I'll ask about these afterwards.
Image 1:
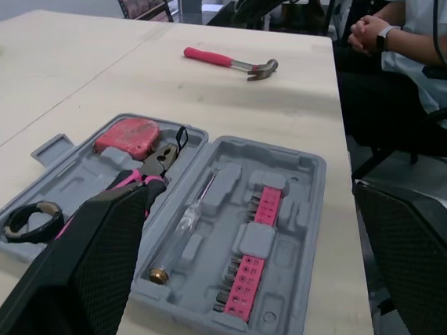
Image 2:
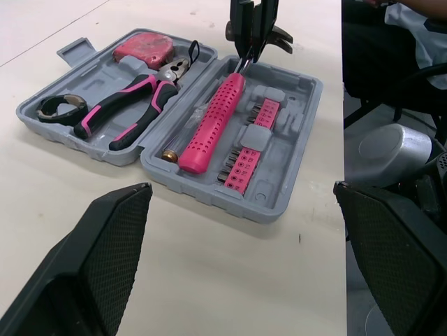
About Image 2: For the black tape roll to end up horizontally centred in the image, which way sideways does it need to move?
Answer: Right
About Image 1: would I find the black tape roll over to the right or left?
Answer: Left
